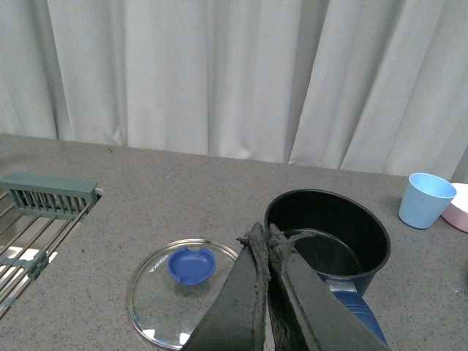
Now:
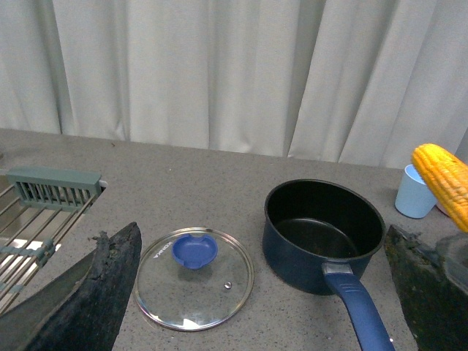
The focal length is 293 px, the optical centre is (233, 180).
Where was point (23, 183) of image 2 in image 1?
[17, 191]
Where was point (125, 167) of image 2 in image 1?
[122, 173]
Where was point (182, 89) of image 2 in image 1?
[181, 94]
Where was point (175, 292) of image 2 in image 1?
[171, 309]
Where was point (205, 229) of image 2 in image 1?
[202, 241]
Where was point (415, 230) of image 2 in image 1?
[420, 241]
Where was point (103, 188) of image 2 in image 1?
[99, 196]
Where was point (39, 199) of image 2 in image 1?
[33, 206]
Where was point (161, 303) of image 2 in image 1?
[156, 320]
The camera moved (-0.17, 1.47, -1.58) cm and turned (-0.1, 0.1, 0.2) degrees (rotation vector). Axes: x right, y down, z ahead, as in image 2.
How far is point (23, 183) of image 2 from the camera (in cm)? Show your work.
Same point in image 1: (17, 191)
Lens distortion: small
Corrected for the turn = (17, 191) rotated by (0.1, -0.1, -0.2) degrees = (16, 191)
Parallax in y = 191 - 183 = 8 px, too small to triangulate
Depth: about 61.6 cm
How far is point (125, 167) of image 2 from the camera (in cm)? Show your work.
Same point in image 1: (122, 173)
Lens distortion: small
Corrected for the turn = (122, 173) rotated by (0.1, -0.1, -0.2) degrees = (121, 173)
Parallax in y = 173 - 167 = 6 px, too small to triangulate
Depth: about 65.2 cm
